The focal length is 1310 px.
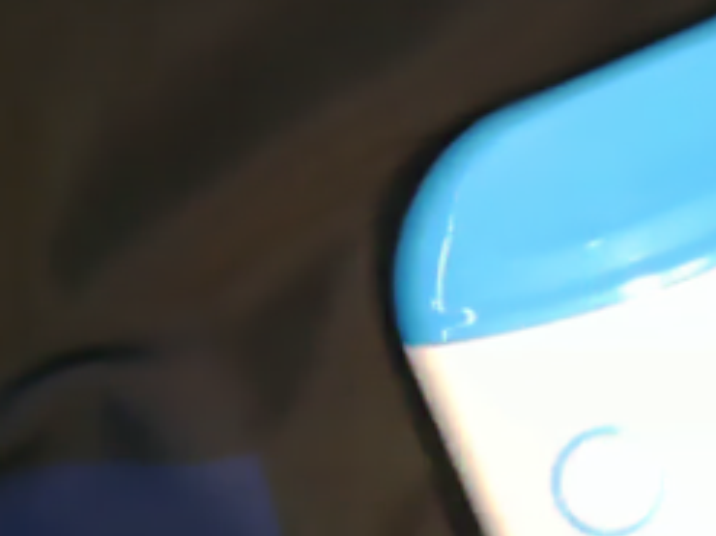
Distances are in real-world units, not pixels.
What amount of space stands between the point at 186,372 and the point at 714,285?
4.90 inches

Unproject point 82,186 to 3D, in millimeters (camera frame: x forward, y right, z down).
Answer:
(306, -64, -19)

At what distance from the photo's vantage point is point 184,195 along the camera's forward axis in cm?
31.0

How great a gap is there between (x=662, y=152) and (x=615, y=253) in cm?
2.7

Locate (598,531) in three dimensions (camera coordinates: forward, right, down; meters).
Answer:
(0.295, 0.054, 0.059)

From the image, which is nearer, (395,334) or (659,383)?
(659,383)

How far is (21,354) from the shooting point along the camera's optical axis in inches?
11.95

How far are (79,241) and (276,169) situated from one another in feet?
0.16

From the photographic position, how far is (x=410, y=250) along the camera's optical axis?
30.4 cm

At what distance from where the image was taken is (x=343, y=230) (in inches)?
12.44

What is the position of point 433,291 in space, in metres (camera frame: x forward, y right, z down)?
(0.301, 0.017, 0.005)

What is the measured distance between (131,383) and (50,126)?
63 mm

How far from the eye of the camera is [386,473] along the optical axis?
0.32 m

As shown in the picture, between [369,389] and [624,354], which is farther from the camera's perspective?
[369,389]

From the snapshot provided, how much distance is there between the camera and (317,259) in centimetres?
31.5

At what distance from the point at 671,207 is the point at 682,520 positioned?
0.07 meters

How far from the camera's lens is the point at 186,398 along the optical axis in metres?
0.31

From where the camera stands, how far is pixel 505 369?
29.7 cm

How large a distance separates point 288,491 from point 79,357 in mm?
59

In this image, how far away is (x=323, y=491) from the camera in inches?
12.47
